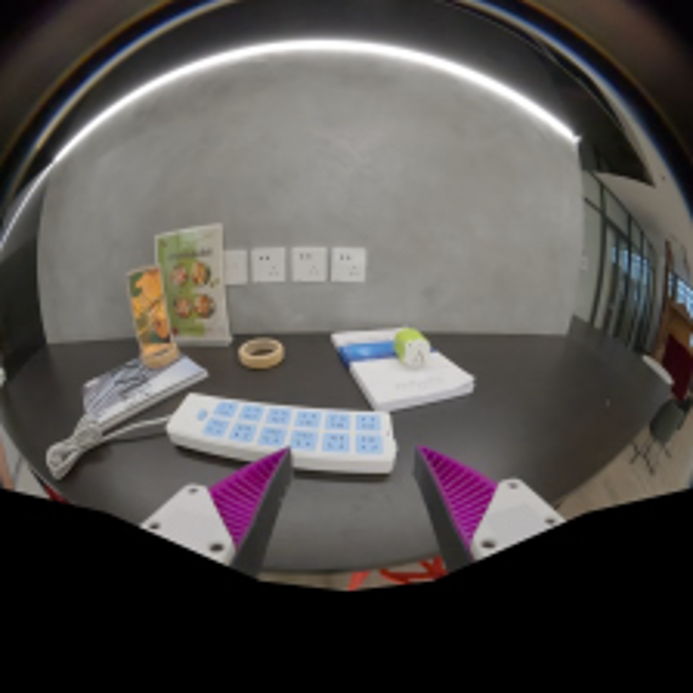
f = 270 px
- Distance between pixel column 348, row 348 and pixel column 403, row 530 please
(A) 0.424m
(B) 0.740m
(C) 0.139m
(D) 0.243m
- A
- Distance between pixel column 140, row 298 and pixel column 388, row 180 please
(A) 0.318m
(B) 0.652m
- B
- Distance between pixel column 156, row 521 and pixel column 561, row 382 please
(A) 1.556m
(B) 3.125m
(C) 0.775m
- C
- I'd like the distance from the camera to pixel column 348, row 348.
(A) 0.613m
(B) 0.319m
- A
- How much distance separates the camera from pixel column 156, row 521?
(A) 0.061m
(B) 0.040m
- A
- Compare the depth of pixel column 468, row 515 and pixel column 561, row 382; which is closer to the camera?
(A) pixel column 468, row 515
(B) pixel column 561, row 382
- A
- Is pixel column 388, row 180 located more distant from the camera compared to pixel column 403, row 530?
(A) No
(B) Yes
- B
